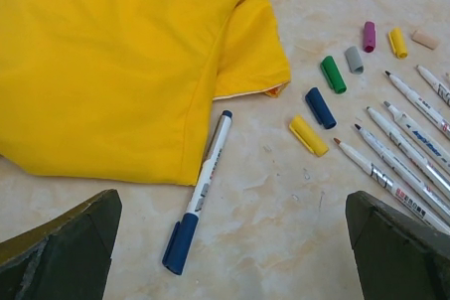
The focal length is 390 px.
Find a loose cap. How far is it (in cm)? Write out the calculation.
Pixel: (333, 75)
Edges: (323, 57), (342, 94)
Size in pixels = sqrt((342 - 323)^2 + (94 - 57)^2) = 42 px
Physical size: about 4.3 cm
Distance = focal length * physical size / size in pixels = 390 * 4.3 / 42 = 39.9 cm
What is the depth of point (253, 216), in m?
0.292
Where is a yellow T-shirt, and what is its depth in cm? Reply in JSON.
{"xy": [88, 62], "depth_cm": 27.0}
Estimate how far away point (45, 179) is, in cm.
26.9
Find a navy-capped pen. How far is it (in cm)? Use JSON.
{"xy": [205, 182], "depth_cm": 28.6}
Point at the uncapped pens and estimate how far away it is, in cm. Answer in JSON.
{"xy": [425, 136], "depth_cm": 36.6}
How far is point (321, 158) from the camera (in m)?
0.336
